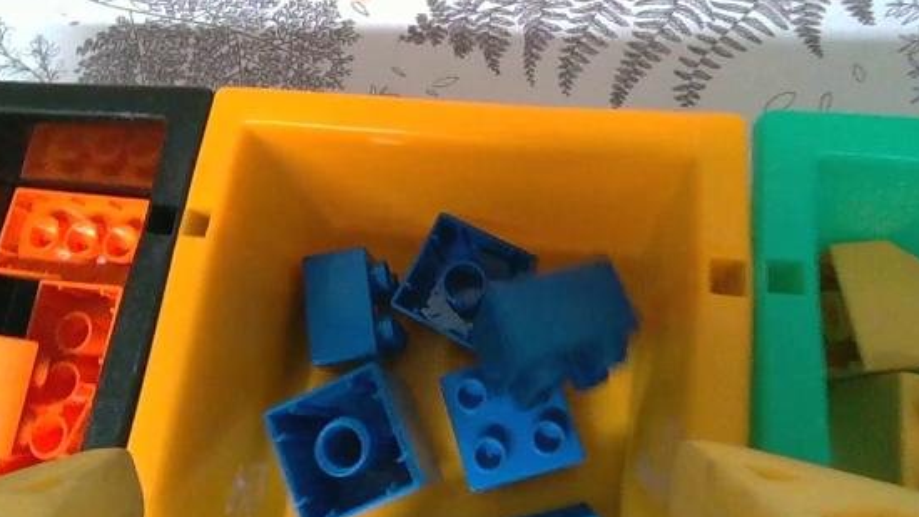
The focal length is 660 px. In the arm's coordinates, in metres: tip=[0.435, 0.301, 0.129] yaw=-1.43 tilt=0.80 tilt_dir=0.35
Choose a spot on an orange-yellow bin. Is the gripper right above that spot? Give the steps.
Orange-yellow bin: pixel (301, 173)
Where the gripper would land: (471, 468)
Error right in the picture ≈ -0.035 m
Error up in the picture ≈ 0.072 m
Picture right, in the arm's axes = (cos(yaw), sin(yaw)) = (cos(-1.43), sin(-1.43)) = (0.140, -0.990)
Picture up, in the arm's axes = (-sin(yaw), cos(yaw)) = (0.990, 0.140)
Move = error right × picture right + error up × picture up = -0.035 × (0.140, -0.990) + 0.072 × (0.990, 0.140) = (0.066, 0.045) m
Target = tip + move = (0.435, 0.301) + (0.066, 0.045) = (0.501, 0.346) m
Distance to move = √(0.066² + 0.045²) = 0.080 m
Lined up (within 0.02 m)? 0.080 ≥ 0.02, so no
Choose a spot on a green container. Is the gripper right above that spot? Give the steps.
Green container: pixel (836, 178)
Where the gripper would land: (471, 468)
Error right in the picture ≈ 0.081 m
Error up in the picture ≈ 0.053 m
Picture right, in the arm's axes = (cos(yaw), sin(yaw)) = (cos(-1.43), sin(-1.43)) = (0.140, -0.990)
Picture up, in the arm's axes = (-sin(yaw), cos(yaw)) = (0.990, 0.140)
Move = error right × picture right + error up × picture up = 0.081 × (0.140, -0.990) + 0.053 × (0.990, 0.140) = (0.064, -0.073) m
Target = tip + move = (0.435, 0.301) + (0.064, -0.073) = (0.499, 0.228) m
Distance to move = √(0.064² + (-0.073)²) = 0.097 m
Lined up (within 0.02 m)? 0.097 ≥ 0.02, so no
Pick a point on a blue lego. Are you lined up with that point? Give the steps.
Blue lego: pixel (462, 260)
Where the gripper would land: (471, 468)
Error right in the picture ≈ 0.000 m
Error up in the picture ≈ 0.057 m
Picture right, in the arm's axes = (cos(yaw), sin(yaw)) = (cos(-1.43), sin(-1.43)) = (0.140, -0.990)
Picture up, in the arm's axes = (-sin(yaw), cos(yaw)) = (0.990, 0.140)
Move = error right × picture right + error up × picture up = 0.000 × (0.140, -0.990) + 0.057 × (0.990, 0.140) = (0.056, 0.008) m
Target = tip + move = (0.435, 0.301) + (0.056, 0.008) = (0.491, 0.309) m
Distance to move = √(0.056² + 0.008²) = 0.057 m
Lined up (within 0.02 m)? 0.057 ≥ 0.02, so no
